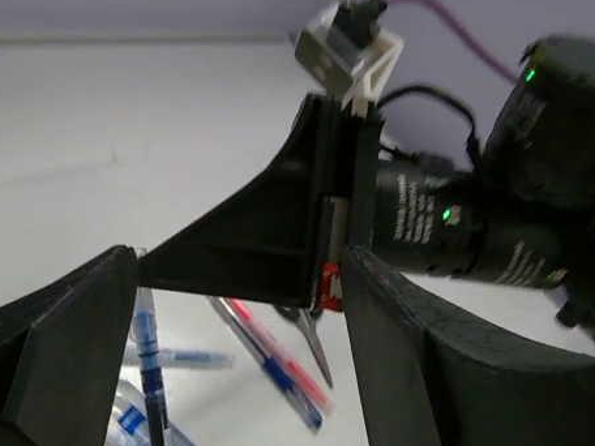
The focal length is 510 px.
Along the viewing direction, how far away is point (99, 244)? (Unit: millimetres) 431 mm
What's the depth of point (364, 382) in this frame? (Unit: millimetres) 123 mm
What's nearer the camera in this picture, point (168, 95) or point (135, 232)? point (135, 232)
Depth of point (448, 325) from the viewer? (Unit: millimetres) 88 mm
